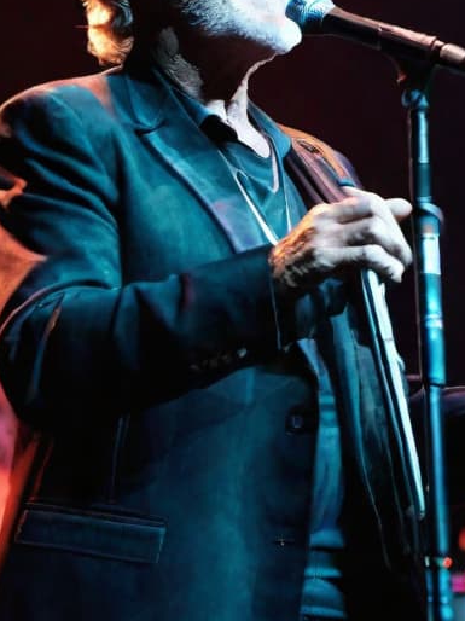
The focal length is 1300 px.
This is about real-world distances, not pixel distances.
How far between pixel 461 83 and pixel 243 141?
12.2ft

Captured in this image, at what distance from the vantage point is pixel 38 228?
1.86 m

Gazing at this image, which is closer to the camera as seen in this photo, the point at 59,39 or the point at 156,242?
the point at 156,242

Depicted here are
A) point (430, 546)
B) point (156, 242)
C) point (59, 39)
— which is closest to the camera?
point (430, 546)

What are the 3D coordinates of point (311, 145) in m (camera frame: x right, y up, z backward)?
(0.15, 0.31, -2.41)

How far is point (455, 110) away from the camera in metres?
6.04

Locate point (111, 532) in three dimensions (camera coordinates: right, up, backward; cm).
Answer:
(-16, -29, -171)

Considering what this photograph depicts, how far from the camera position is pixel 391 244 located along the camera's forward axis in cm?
167

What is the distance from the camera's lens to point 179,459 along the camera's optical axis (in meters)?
1.76

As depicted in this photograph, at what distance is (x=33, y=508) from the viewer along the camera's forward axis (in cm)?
175

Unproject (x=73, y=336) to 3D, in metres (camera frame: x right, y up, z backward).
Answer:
(-0.20, -0.03, -1.69)

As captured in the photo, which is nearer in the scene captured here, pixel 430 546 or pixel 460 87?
pixel 430 546

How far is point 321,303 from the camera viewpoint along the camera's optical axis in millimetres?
1757

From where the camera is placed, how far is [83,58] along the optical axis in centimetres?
535

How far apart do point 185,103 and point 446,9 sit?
11.8ft

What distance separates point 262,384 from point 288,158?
1.89 feet

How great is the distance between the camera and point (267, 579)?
5.74 feet

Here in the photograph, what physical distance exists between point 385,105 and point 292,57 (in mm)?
543

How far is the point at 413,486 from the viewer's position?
1.77 meters

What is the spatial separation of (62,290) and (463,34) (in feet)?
13.8

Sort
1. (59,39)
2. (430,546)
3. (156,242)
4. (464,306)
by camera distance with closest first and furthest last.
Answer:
1. (430,546)
2. (156,242)
3. (59,39)
4. (464,306)

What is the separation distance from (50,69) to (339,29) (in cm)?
348

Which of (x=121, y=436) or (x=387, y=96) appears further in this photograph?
(x=387, y=96)
